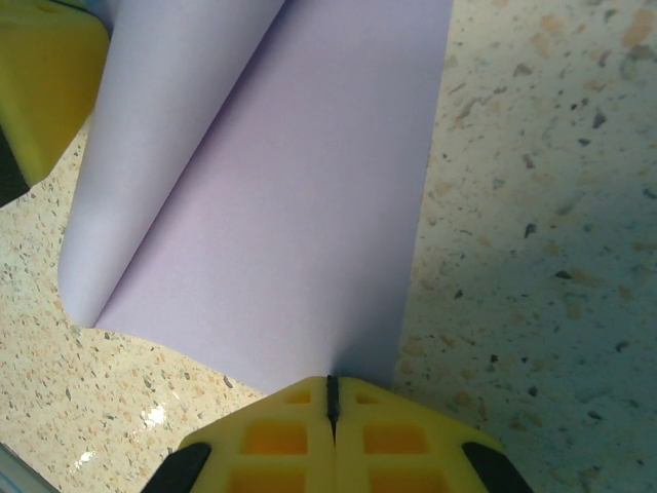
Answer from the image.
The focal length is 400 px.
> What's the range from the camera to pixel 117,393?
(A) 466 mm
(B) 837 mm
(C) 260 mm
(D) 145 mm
D
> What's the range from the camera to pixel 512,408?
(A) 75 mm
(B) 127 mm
A
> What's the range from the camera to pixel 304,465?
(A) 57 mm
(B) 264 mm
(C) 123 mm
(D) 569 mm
A
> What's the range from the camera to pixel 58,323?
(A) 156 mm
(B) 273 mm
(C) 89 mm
A
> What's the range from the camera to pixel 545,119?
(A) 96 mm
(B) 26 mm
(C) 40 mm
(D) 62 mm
D
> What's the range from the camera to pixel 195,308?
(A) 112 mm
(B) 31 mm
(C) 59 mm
A
